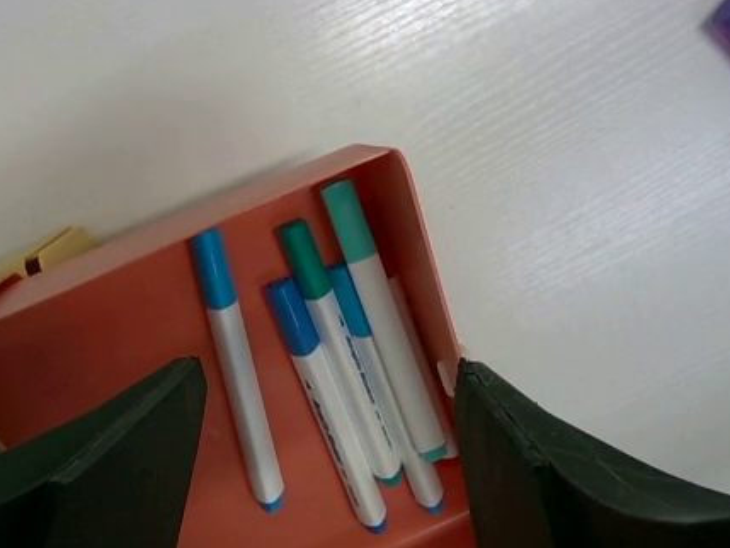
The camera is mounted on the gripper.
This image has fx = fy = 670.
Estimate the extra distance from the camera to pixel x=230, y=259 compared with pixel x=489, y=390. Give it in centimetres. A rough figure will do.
Close to 13 centimetres.
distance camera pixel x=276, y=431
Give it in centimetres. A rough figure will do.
Depth: 27 centimetres.
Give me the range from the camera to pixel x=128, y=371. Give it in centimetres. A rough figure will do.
26 centimetres.
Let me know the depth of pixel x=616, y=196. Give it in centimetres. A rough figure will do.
Looks like 35 centimetres.
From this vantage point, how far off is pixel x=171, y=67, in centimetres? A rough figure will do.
The depth is 30 centimetres.
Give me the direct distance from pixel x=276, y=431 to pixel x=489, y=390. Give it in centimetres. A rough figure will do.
17 centimetres
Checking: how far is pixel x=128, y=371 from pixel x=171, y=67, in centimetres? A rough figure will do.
I'd say 14 centimetres.
